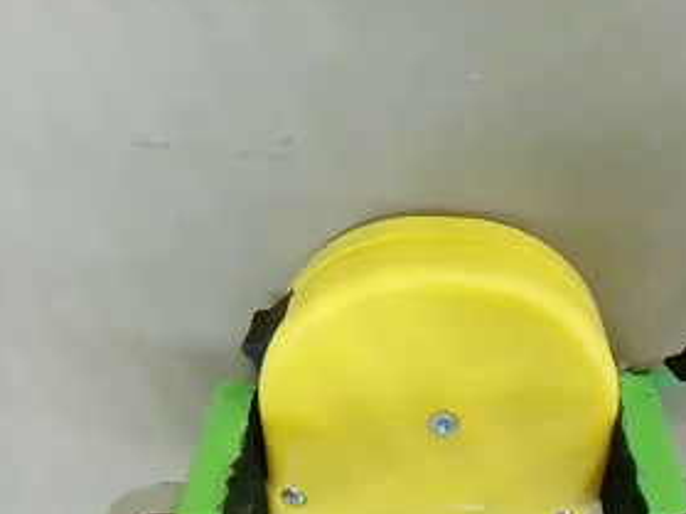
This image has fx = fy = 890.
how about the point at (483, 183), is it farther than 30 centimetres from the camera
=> no
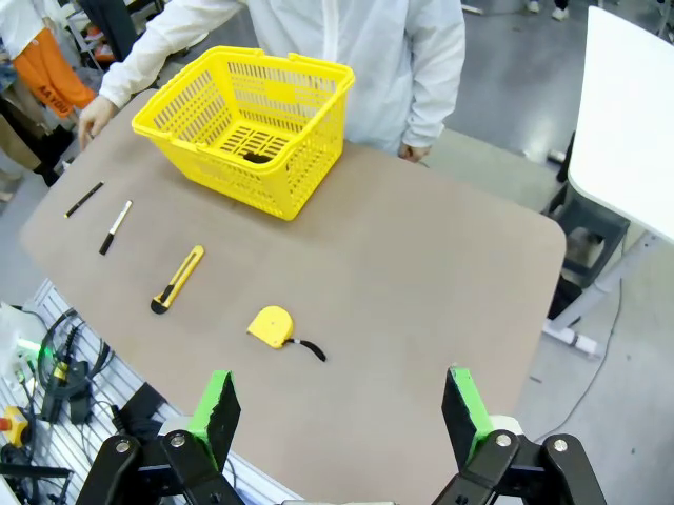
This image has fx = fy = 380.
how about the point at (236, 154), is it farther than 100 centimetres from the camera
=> no
